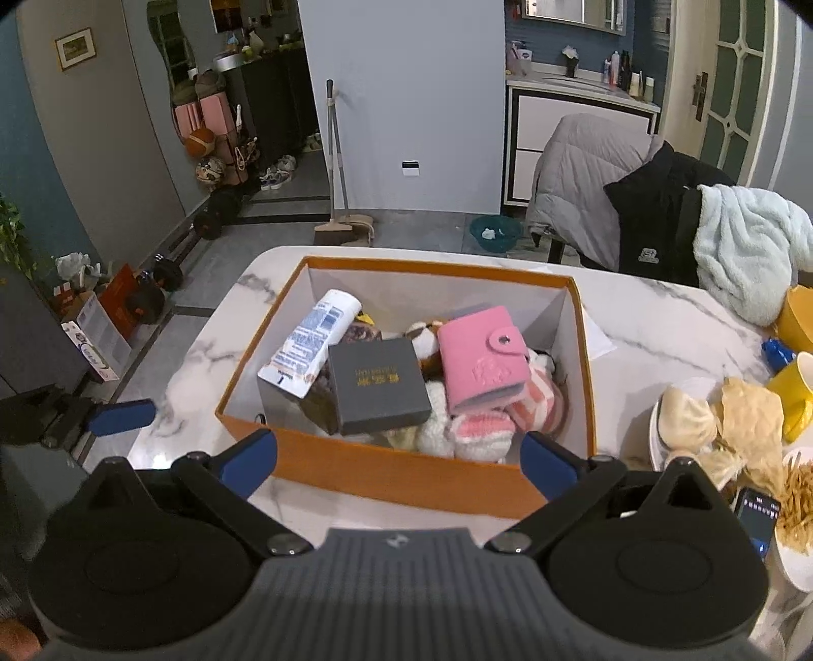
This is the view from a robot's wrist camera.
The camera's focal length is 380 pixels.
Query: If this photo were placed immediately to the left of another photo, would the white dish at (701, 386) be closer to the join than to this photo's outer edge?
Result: Yes.
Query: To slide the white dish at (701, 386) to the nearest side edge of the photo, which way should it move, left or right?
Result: Right.
